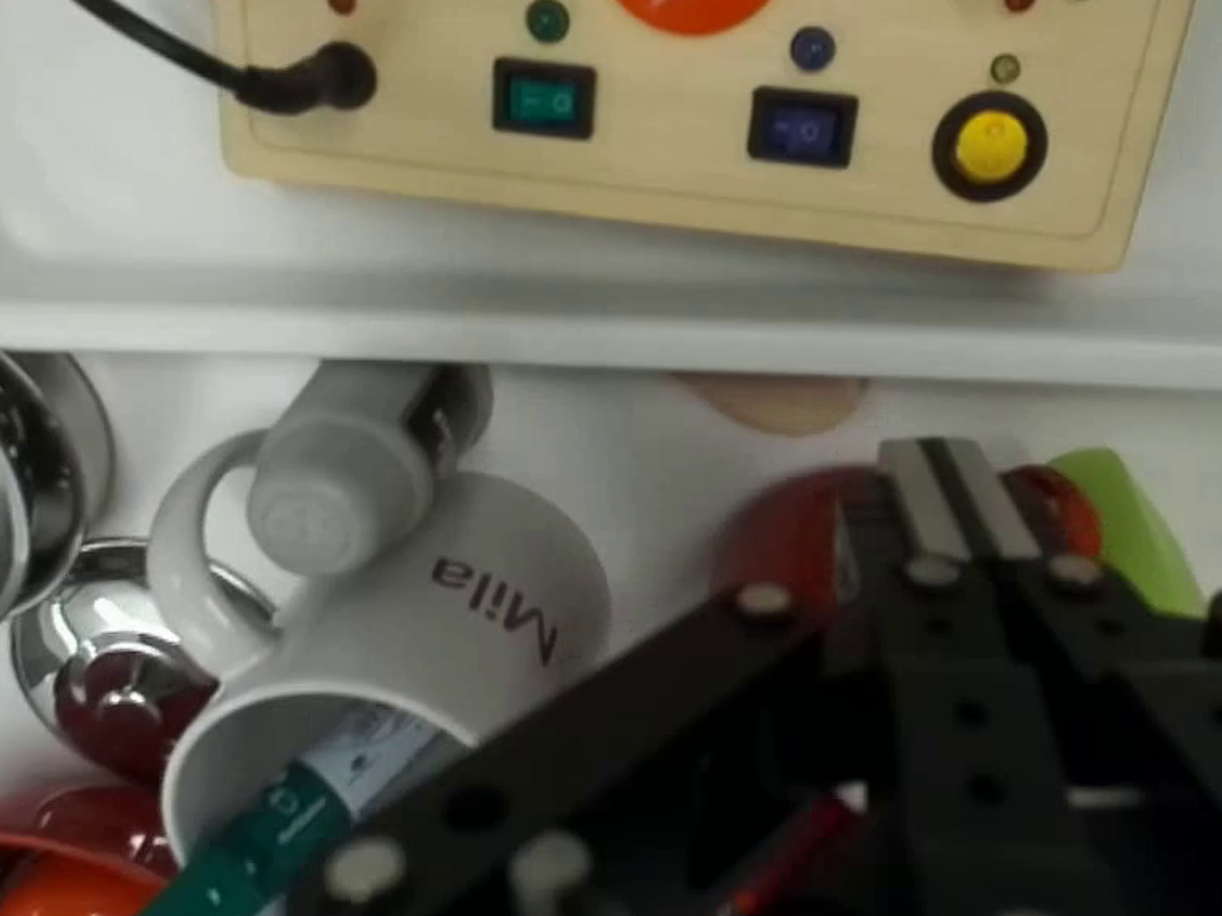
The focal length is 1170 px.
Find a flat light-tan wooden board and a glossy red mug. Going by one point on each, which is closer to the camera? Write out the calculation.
Flat light-tan wooden board: at (686, 79), depth ≈ 23.6 cm
Glossy red mug: at (790, 527), depth ≈ 28.7 cm
Comparison: 23.6 < 28.7
Answer: flat light-tan wooden board
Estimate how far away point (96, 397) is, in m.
0.315
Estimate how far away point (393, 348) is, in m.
0.267
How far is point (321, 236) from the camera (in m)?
0.285
